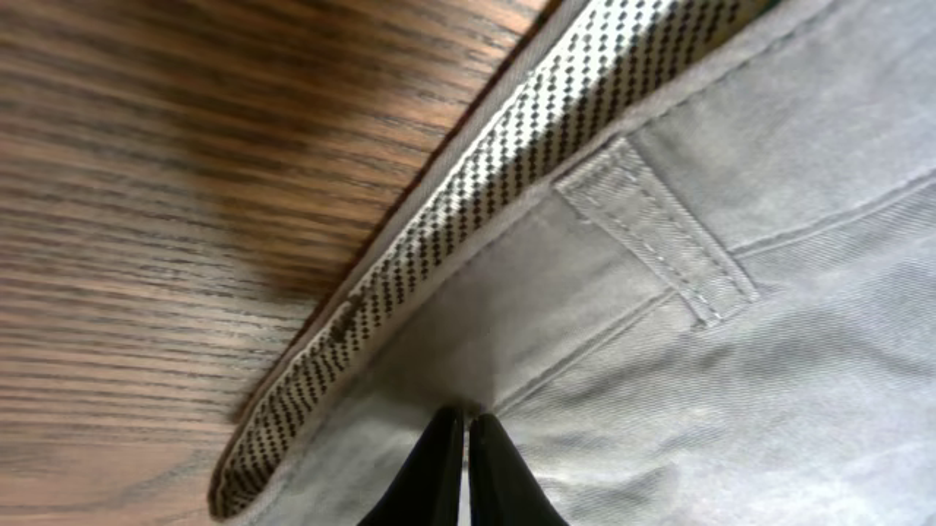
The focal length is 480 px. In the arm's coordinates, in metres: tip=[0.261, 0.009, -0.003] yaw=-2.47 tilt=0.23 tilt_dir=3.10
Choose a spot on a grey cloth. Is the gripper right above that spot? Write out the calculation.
Grey cloth: pixel (680, 313)
Where the gripper would land: (464, 426)
Error right in the picture ≈ 0.041 m
Error up in the picture ≈ 0.023 m
Picture right, in the arm's axes = (cos(yaw), sin(yaw)) = (cos(-2.47), sin(-2.47)) = (-0.783, -0.622)
Picture up, in the arm's axes = (-sin(yaw), cos(yaw)) = (0.622, -0.783)
Move = error right × picture right + error up × picture up = 0.041 × (-0.783, -0.622) + 0.023 × (0.622, -0.783) = (-0.018, -0.044) m
New position = tip + move = (0.261, 0.009) + (-0.018, -0.044) = (0.243, -0.035) m
Length of the move = √((-0.018)² + (-0.044)²) = 0.048 m
Lined up (within 0.02 m)? 0.048 ≥ 0.02, so no
